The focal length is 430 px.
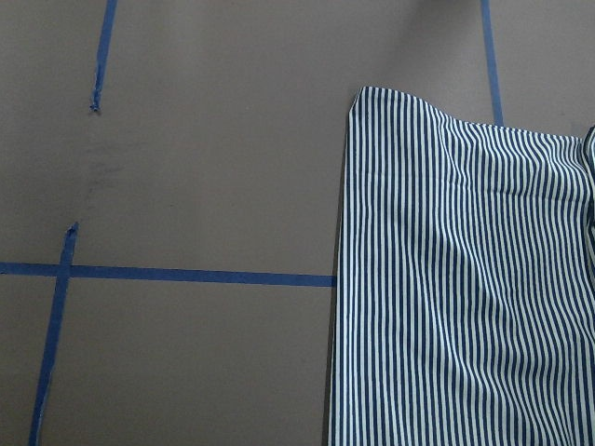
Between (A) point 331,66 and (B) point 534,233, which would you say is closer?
(B) point 534,233

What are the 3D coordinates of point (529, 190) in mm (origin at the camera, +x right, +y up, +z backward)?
(225, 32, -421)

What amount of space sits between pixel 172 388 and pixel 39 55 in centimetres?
33.5

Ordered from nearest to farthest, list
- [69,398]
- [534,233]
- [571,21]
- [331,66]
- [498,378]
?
[69,398] → [498,378] → [534,233] → [331,66] → [571,21]

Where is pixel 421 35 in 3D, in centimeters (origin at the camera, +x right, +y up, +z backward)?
(13.2, 20.0, -46.4)

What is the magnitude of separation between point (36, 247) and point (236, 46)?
0.264m

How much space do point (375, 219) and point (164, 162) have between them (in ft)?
0.659

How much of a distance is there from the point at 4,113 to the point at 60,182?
8.9cm

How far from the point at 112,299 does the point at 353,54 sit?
0.331 metres

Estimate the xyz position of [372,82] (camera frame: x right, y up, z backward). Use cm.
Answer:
(7.7, 14.3, -44.2)

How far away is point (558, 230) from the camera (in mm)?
414

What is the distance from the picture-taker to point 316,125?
42.2 cm

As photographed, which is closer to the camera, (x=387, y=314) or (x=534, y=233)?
(x=387, y=314)

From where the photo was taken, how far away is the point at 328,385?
1.170 ft

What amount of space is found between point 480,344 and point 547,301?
7.9 centimetres

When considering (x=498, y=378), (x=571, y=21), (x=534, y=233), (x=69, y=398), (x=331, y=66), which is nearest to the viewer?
(x=69, y=398)

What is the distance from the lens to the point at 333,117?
1.399ft

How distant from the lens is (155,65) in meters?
0.422

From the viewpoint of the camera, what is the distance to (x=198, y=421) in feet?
1.116

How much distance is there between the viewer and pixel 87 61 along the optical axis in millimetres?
416

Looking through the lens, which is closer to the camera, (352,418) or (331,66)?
(352,418)

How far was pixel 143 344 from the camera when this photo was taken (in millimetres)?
352

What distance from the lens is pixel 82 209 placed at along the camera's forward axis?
377 millimetres
